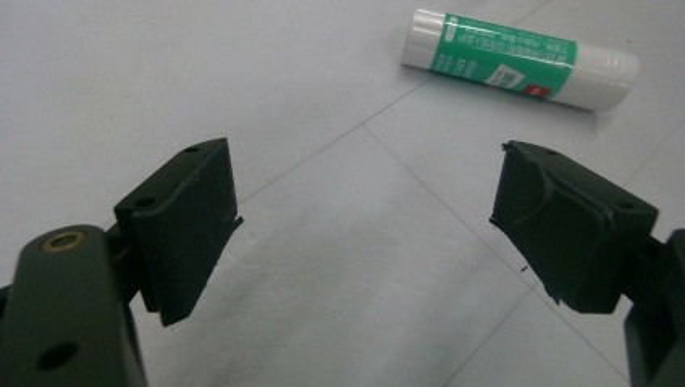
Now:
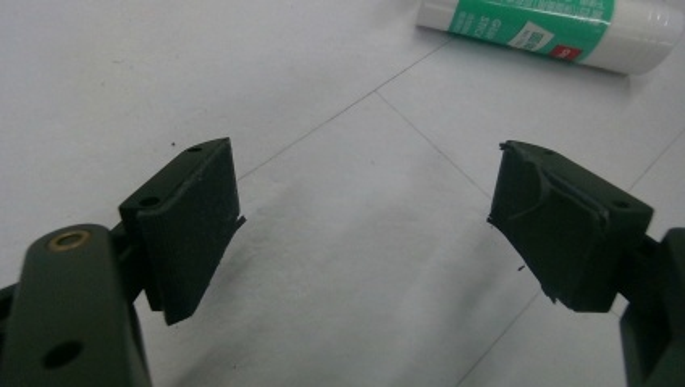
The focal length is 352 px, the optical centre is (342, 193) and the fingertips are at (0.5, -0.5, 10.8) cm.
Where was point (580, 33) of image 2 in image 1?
[548, 74]
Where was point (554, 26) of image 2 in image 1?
[525, 68]
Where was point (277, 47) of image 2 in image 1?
[272, 83]
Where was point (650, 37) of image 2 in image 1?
[609, 80]
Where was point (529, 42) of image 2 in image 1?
[503, 81]
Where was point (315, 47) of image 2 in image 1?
[308, 83]
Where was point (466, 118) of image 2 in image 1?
[445, 150]
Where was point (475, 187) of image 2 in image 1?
[452, 215]
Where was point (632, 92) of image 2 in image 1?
[599, 126]
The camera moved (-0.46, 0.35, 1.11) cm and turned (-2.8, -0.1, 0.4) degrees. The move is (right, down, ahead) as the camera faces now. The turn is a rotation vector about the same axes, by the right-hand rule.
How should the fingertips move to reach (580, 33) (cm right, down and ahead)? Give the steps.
In image 1: (548, 74)
Lens distortion: small
With the camera's turn undone = (548, 74) rotated by (2.8, 0.1, -0.4) degrees = (552, 53)
Shift in x = 552 - 580 = -28 px
Pixels from centre = 552 - 342 = 210 px
Depth = (focal length * move right - pixels from centre * move ahead) / shift = (352 * (-0.46) - 210 * 1.11) / (-28) = (-161.92 - 233.1) / (-28) = -395.02 / (-28) = 14.1 cm
Right of the camera = (x - centre x) * depth / focal length = (580 - 342) * 14.1 / 352 = 9.5 cm
Down from the camera = (y - centre y) * depth / focal length = (33 - 193) * 14.1 / 352 = -6.4 cm
Offset = (right, down, depth) - fingertips = (9.5, -6.4, 14.1) - (0.5, -0.5, 10.8) = (9.0, -5.9, 3.3) cm
Between the fingers? no
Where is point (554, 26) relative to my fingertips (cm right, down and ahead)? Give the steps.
In image 1: (525, 68)
Lens distortion: small
With the camera's turn undone = (525, 68) rotated by (2.8, 0.1, -0.4) degrees = (528, 47)
Shift in x = 528 - 554 = -26 px
Pixels from centre = 528 - 342 = 186 px
Depth = (focal length * move right - pixels from centre * move ahead) / shift = (352 * (-0.46) - 186 * 1.11) / (-26) = (-161.92 - 206.46) / (-26) = -368.38 / (-26) = 14.2 cm
Right of the camera: about 8.7 cm
Down from the camera: about -6.8 cm
Offset = (right, down, depth) - fingertips = (8.7, -6.8, 14.2) - (0.5, -0.5, 10.8) = (8.2, -6.3, 3.4) cm
Between the fingers? no
